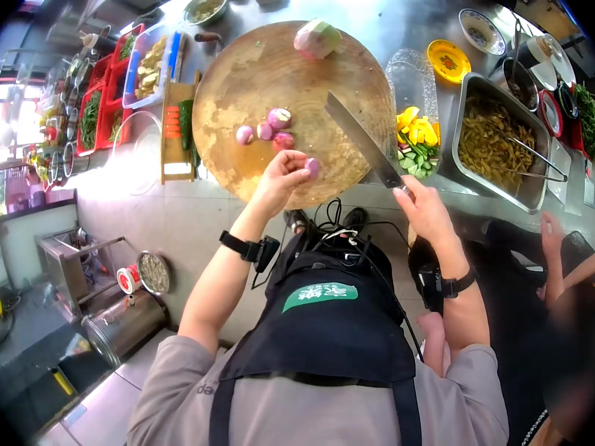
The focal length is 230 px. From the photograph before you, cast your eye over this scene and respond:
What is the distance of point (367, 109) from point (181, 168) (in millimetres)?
504

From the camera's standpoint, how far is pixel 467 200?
1.256 metres

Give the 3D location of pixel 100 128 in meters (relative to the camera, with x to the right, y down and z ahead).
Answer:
(-0.787, -0.383, 0.599)

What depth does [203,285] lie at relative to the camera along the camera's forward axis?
34.1 centimetres

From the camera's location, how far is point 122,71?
581 millimetres

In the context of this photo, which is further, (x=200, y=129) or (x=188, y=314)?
(x=200, y=129)

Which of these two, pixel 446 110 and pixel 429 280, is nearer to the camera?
pixel 429 280

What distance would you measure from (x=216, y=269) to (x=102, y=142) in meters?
0.795

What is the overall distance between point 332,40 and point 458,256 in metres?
0.461

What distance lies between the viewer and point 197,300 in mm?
330

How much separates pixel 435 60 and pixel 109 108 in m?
1.164

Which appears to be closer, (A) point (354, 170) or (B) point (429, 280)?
(B) point (429, 280)

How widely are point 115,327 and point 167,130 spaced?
67.02 inches

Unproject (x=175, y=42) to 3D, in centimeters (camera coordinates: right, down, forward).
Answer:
(-37.4, -56.1, 46.4)

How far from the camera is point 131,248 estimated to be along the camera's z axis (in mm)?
1757

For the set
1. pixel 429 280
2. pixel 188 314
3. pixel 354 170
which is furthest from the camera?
pixel 354 170

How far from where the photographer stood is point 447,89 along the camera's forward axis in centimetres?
43.9

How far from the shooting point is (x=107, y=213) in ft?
5.841

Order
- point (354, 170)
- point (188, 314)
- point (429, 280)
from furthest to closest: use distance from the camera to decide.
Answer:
1. point (354, 170)
2. point (429, 280)
3. point (188, 314)

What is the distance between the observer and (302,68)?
0.431 m

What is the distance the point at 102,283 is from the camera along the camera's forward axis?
1.801 meters

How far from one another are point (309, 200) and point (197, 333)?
0.344m

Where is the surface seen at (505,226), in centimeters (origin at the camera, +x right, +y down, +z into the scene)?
(157.4, 3.0, 119.2)
